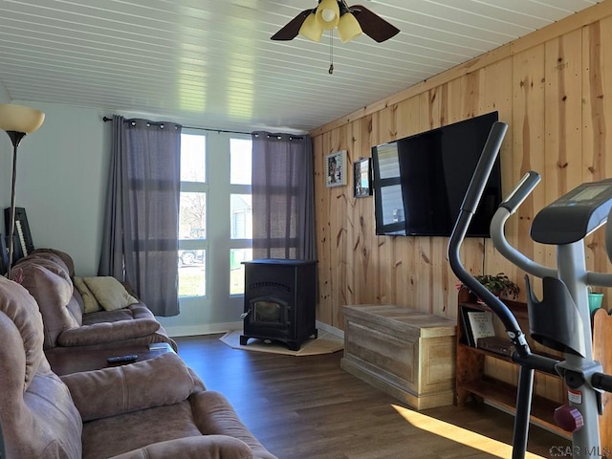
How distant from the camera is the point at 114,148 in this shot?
471 cm

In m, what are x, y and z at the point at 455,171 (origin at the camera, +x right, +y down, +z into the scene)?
(1.10, -0.43, 3.26)

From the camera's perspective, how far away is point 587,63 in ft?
8.29

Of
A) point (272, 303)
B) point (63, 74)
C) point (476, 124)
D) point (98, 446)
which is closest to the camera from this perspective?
point (98, 446)

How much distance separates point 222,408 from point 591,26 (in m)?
2.81

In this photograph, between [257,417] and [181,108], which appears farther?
[181,108]

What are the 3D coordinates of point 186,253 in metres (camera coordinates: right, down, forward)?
(-1.41, 0.29, 5.22)

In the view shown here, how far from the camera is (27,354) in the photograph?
4.15ft

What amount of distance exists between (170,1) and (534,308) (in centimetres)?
242

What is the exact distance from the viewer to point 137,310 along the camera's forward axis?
155 inches

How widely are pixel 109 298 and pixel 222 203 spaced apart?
178 cm

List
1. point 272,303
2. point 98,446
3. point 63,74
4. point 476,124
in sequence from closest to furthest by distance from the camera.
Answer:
point 98,446
point 476,124
point 63,74
point 272,303

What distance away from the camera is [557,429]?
2.51 m

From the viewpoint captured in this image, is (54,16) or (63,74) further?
(63,74)

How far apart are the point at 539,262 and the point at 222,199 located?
3621mm

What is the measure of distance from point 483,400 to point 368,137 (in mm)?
2651

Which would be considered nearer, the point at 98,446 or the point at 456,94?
the point at 98,446

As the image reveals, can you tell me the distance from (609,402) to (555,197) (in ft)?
3.81

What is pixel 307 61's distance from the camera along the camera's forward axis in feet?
11.0

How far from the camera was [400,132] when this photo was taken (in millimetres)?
4062

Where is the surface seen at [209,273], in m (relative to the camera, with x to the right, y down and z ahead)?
(-1.16, 0.53, 5.31)

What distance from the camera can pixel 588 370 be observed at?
3.23 feet

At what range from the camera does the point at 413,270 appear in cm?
390
